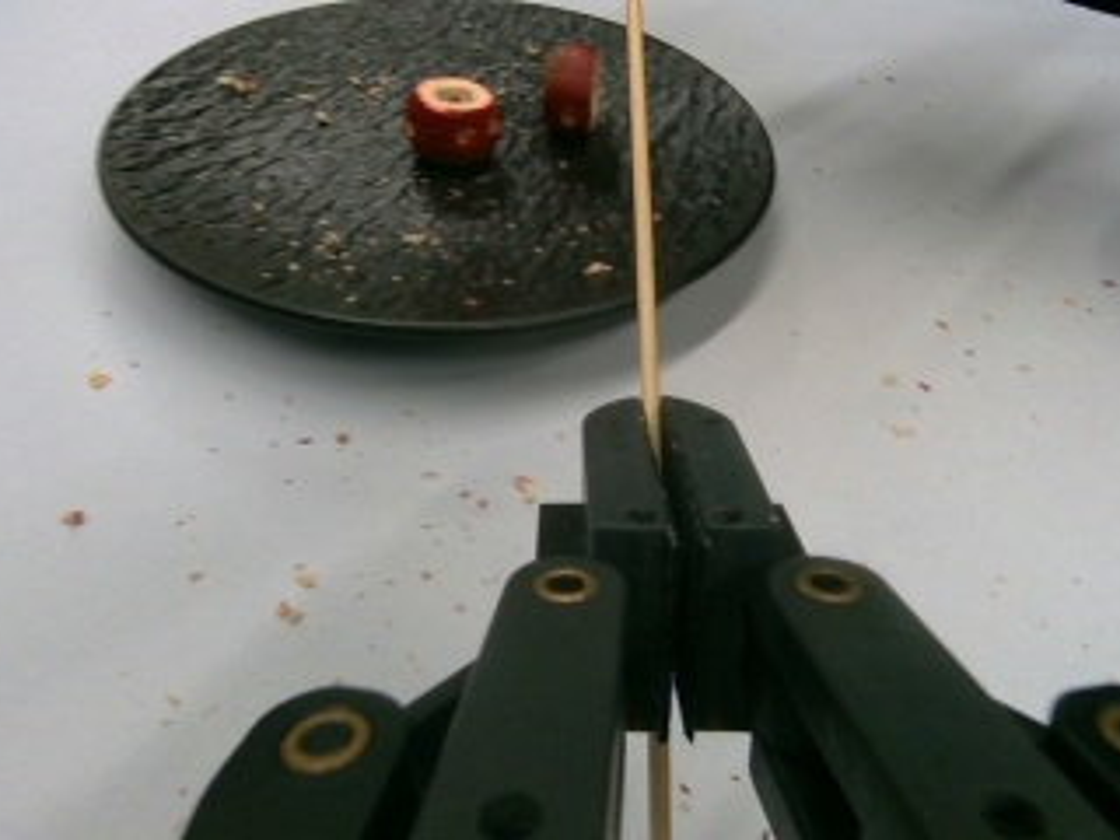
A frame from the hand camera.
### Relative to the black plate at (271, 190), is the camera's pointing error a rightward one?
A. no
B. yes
B

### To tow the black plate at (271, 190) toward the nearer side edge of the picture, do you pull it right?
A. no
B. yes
A

